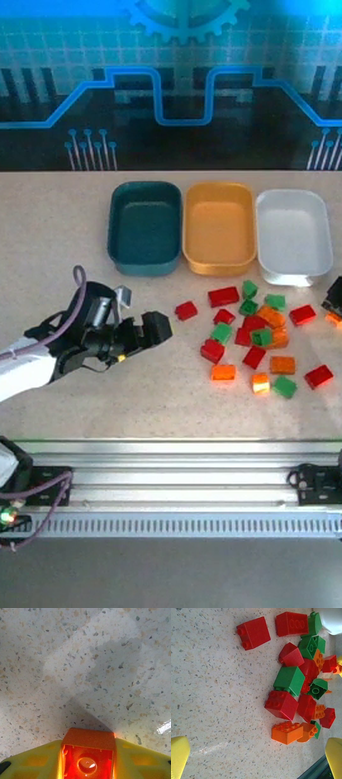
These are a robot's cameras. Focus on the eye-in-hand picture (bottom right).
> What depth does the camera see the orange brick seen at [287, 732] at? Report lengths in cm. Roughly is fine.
~21 cm
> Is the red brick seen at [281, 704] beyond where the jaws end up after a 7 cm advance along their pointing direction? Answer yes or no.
yes
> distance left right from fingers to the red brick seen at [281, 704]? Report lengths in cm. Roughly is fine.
right 3 cm
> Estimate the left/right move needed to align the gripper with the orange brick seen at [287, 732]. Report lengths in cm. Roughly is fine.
right 5 cm
